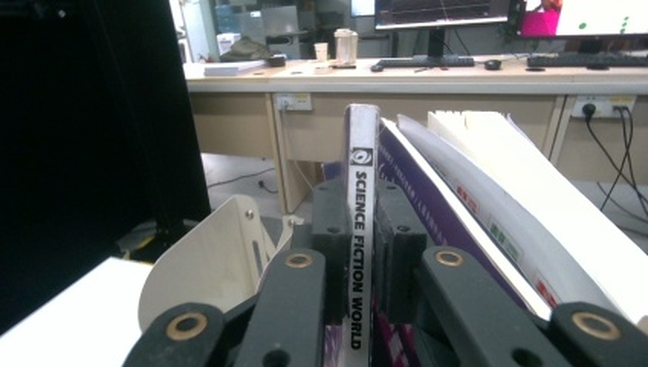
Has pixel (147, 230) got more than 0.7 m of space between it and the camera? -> Yes.
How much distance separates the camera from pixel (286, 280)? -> About 0.063 m.
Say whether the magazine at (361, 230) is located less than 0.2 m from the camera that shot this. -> Yes.
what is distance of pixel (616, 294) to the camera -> About 0.067 m.
